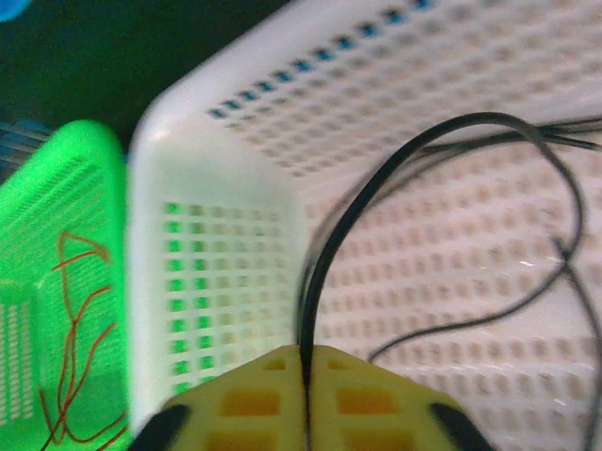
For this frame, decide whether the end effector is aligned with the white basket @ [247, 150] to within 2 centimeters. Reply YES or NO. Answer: NO
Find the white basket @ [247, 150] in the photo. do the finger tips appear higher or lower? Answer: Lower
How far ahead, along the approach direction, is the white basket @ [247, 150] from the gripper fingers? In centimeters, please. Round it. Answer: 14 centimeters
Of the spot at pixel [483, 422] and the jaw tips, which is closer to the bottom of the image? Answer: The spot at pixel [483, 422]
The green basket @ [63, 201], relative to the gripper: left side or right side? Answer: Left
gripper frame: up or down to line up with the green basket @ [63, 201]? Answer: Down
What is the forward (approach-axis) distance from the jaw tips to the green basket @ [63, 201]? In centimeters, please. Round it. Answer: 24 centimeters
